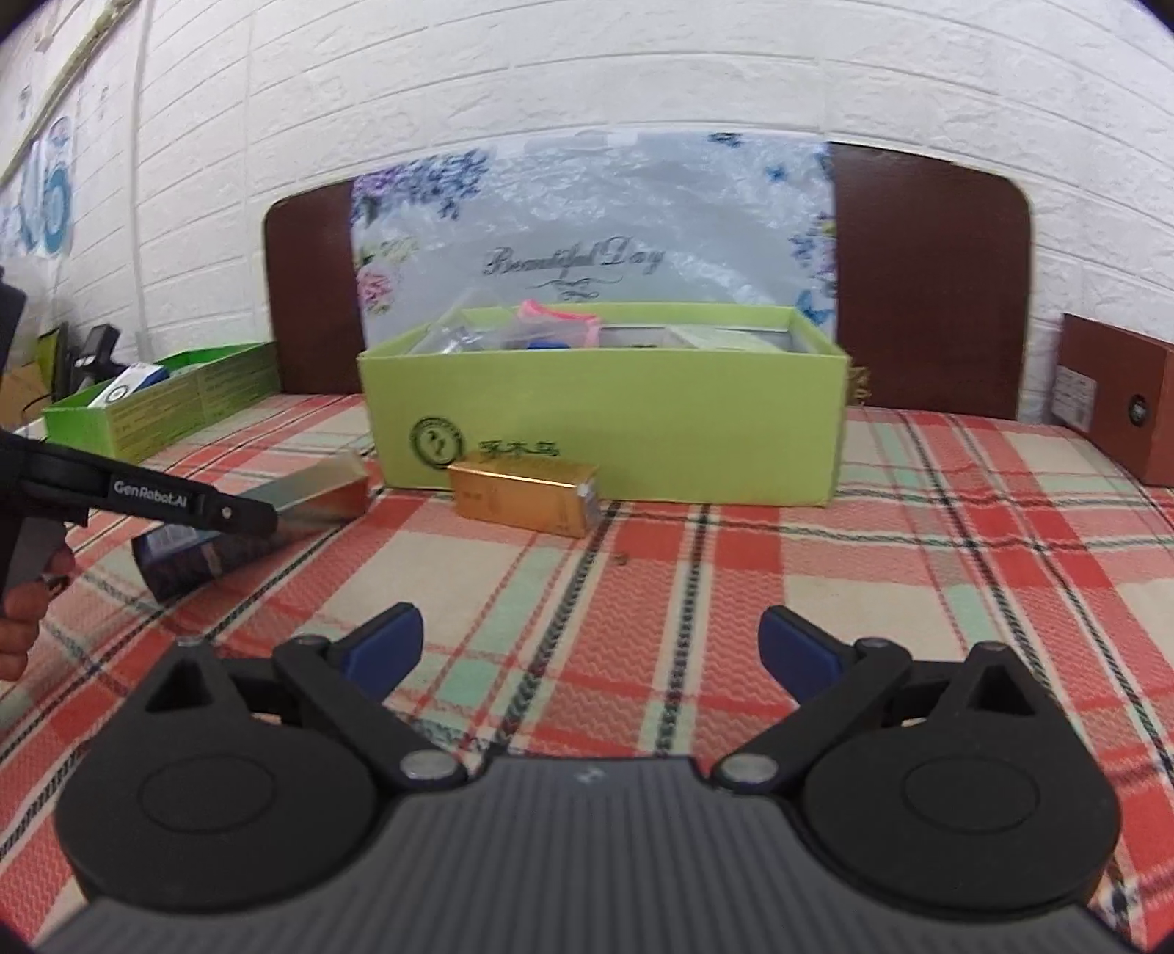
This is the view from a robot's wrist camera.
How wide is the small gold box, so I know how far to open the claw? [cm] around 3.8cm
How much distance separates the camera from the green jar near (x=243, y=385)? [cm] There isn't a green jar in this view.
Find the flowered plastic sheet and give the pixel. (x=587, y=235)
